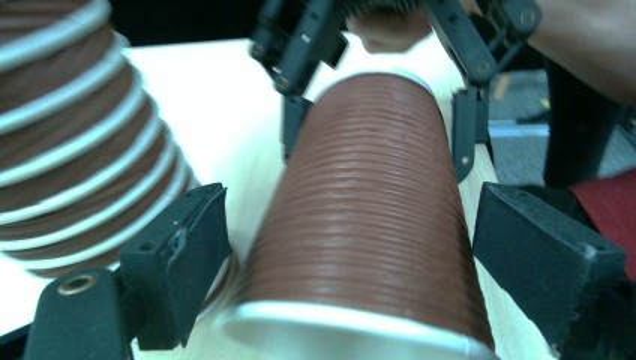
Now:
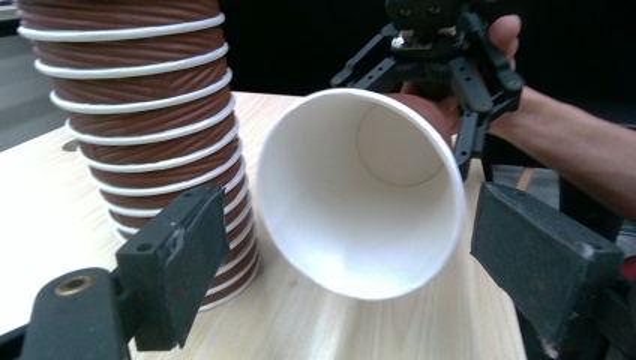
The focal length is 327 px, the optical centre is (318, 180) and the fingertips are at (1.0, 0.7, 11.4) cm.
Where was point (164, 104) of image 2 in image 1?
[37, 115]
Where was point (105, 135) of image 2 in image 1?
out of view
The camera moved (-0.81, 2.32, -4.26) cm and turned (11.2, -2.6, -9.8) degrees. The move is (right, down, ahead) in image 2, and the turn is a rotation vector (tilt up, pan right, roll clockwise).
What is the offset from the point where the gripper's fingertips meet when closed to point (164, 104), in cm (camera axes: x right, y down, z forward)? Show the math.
Same point in image 1: (37, 115)
Lens distortion: small
Corrected for the turn = (37, 115) rotated by (-11.2, 2.6, 9.8) degrees = (79, 138)
Parallax in x = 79 - 164 = -85 px
Pixels from centre = 79 - 318 = -239 px
Depth = (focal length * move right - pixels from centre * move ahead) / parallax = (327 * (-0.81) - (-239) * (-4.26)) / (-85) = (-264.87 - 1018.14) / (-85) = -1283.01 / (-85) = 15.1 cm
Right of the camera = (x - centre x) * depth / focal length = (164 - 318) * 15.1 / 327 = -7.1 cm
Down from the camera = (y - centre y) * depth / focal length = (104 - 180) * 15.1 / 327 = -3.5 cm
From the fingertips = (right, down, depth) - fingertips = (-7.1, -3.5, 15.1) - (1.0, 0.7, 11.4) = (-8.1, -4.2, 3.7) cm
Between the fingers? no
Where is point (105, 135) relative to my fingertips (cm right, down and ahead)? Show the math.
Same point in image 1: out of view, so can't triangulate
Depth by eye ~ 15.1 cm
Right of the camera = (x - centre x) * depth / focal length = (105 - 318) * 15.1 / 327 = -9.8 cm
Down from the camera = (y - centre y) * depth / focal length = (135 - 180) * 15.1 / 327 = -2.1 cm
From the fingertips = (right, down, depth) - fingertips = (-9.8, -2.1, 15.1) - (1.0, 0.7, 11.4) = (-10.8, -2.8, 3.7) cm
Between the fingers? no
